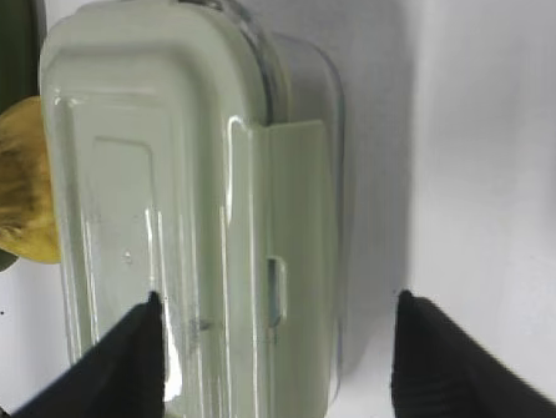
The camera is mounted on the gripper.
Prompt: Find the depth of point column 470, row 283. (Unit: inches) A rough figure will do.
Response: The depth is 7 in.

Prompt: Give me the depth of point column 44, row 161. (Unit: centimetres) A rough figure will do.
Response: I'd say 24 cm.

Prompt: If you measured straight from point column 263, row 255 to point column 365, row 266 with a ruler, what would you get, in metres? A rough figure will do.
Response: Straight line: 0.06 m.

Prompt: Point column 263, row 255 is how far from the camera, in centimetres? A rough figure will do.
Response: It's roughly 15 cm from the lens.

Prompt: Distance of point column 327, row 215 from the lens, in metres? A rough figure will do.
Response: 0.16 m.

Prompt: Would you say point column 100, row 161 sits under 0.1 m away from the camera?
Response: No

